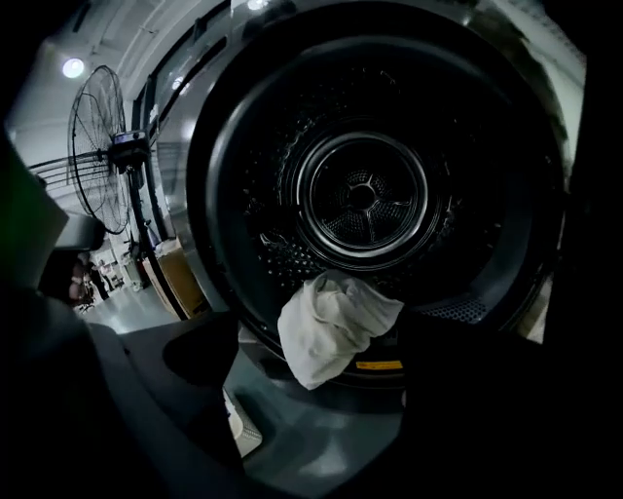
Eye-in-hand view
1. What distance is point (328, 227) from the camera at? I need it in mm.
Roughly 617 millimetres from the viewpoint.
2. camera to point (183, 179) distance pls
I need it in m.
0.136 metres from the camera.
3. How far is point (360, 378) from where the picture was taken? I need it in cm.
It's about 19.2 centimetres away.
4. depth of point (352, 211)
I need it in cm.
It's 57.2 centimetres away.
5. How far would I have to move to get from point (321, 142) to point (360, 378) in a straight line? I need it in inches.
roughly 26.3 inches
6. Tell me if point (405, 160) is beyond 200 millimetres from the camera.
Yes
